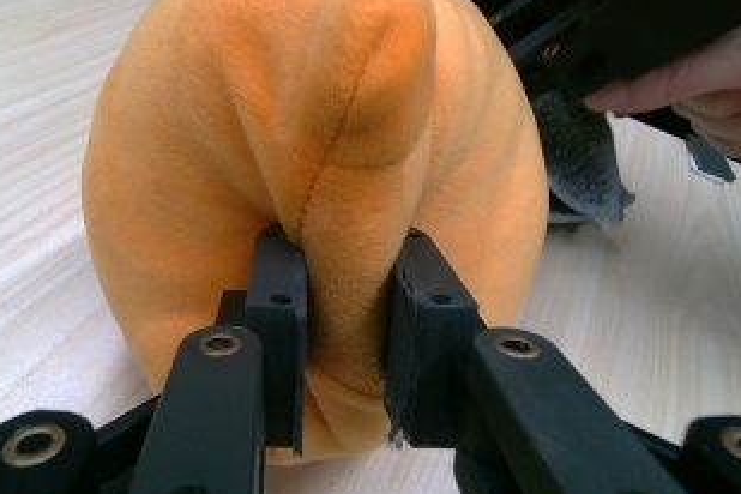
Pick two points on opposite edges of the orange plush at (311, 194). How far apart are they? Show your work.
Physical span: about 10.5 cm
Endpoints: (111, 72), (512, 317)
Apparent span = sqrt((512 - 111)^2 + (317 - 72)^2) = 470 px
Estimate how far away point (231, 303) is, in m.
0.09
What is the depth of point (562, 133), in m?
0.22
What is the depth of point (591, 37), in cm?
15.8
